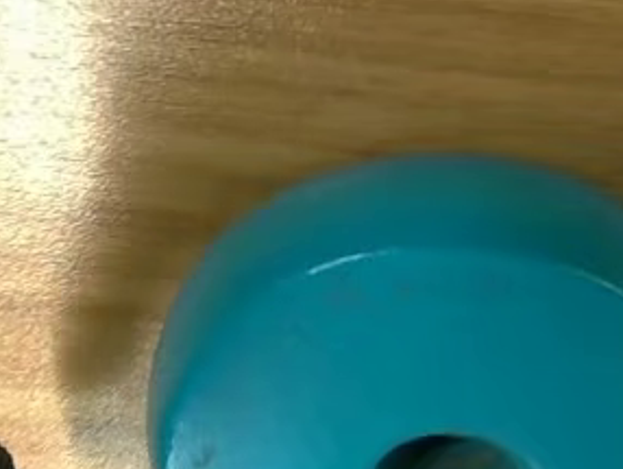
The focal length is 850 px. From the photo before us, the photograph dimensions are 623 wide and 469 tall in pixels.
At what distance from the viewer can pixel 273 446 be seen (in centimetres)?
8.2

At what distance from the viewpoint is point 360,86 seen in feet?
0.278

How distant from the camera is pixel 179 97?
8.8cm

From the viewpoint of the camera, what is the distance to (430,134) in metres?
0.086

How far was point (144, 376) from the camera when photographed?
0.347ft

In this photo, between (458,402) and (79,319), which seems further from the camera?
(79,319)

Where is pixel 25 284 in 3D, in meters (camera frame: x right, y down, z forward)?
(-0.033, 0.006, 0.101)

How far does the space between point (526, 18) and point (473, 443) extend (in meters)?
0.044

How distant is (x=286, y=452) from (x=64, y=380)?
0.037m

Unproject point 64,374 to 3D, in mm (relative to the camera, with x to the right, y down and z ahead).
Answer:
(-30, 17, 107)

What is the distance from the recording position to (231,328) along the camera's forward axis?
7.8 cm

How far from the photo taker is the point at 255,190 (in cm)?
9.1

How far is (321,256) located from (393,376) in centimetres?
1.3

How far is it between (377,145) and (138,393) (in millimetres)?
45

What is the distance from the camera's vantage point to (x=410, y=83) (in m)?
0.084

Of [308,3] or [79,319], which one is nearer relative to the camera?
[308,3]
